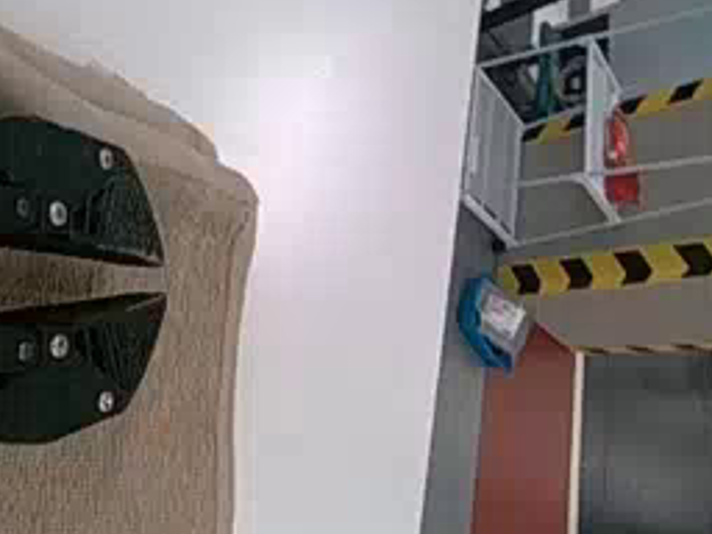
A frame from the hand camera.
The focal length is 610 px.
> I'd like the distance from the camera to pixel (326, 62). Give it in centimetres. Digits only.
37.0
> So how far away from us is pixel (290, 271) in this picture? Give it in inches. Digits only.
12.8
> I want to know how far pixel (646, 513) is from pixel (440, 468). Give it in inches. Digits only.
87.5
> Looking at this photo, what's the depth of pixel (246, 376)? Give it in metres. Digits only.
0.294
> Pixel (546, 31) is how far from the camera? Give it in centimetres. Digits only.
265.7
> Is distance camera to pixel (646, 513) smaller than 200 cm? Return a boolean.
false
